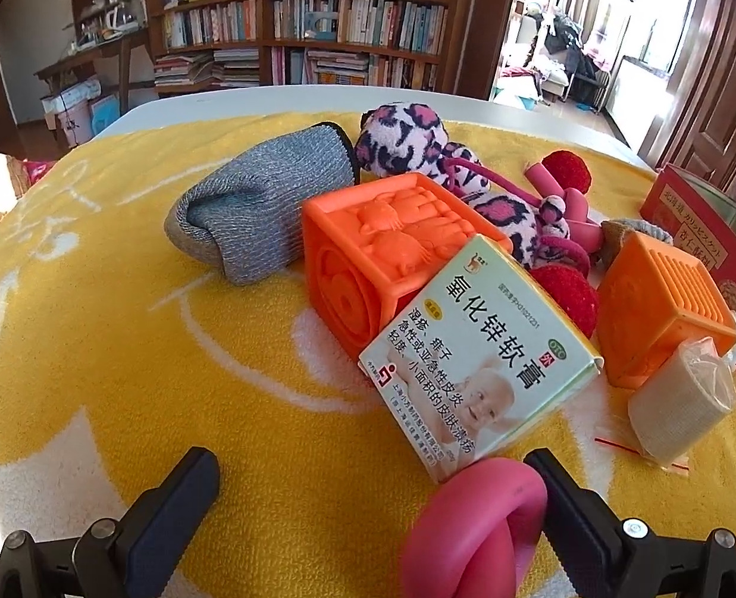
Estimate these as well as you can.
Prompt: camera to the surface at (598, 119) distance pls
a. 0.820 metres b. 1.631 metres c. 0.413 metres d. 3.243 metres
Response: d.

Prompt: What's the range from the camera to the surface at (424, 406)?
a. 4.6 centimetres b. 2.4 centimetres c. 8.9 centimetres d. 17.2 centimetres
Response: c.

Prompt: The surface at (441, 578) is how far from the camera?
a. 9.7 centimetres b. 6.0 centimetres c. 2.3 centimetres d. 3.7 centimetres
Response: b.

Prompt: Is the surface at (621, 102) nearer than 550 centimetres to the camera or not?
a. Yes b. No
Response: a.

